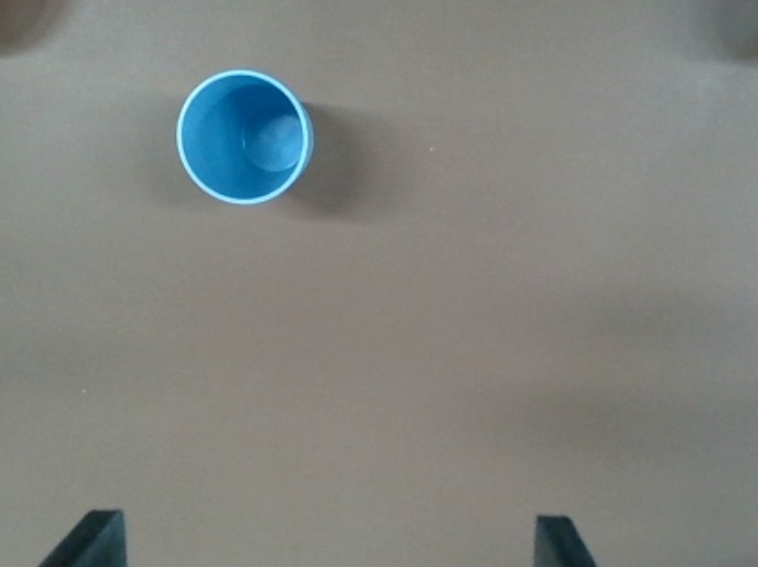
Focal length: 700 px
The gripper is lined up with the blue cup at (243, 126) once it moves 87 mm left and 129 mm up.
